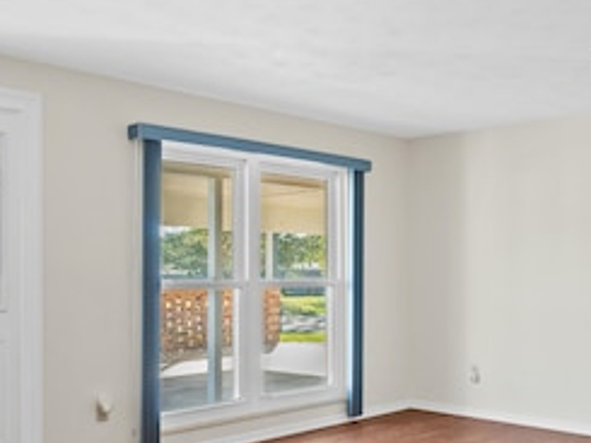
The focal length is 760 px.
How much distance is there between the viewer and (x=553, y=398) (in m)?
5.66

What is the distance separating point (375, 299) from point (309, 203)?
3.36 ft

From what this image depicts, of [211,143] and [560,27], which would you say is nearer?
[560,27]

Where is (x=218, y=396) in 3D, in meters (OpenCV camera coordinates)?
(-0.54, 1.28, 5.54)

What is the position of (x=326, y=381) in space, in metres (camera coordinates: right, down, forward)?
(0.27, 1.35, 6.26)

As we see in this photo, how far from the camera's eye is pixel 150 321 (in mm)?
4982

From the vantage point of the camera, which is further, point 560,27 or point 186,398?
point 186,398

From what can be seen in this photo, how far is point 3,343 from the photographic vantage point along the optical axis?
4.45 metres

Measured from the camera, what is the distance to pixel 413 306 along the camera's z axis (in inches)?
267

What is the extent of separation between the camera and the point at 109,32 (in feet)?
13.4

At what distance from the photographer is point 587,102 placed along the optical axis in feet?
17.2

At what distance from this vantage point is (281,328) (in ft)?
19.8

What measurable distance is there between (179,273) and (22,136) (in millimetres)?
1367

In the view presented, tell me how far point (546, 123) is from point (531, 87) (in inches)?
43.1

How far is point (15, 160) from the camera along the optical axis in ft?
15.0

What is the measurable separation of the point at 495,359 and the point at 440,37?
3144 millimetres

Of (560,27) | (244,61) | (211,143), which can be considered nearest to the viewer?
(560,27)

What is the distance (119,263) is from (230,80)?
134 cm

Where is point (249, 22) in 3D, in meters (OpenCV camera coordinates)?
(-0.20, -0.95, 3.84)

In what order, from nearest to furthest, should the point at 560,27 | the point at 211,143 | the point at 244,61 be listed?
1. the point at 560,27
2. the point at 244,61
3. the point at 211,143

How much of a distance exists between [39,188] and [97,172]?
0.39 m

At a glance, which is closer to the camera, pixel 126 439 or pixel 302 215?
pixel 126 439

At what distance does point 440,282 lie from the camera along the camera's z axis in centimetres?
658
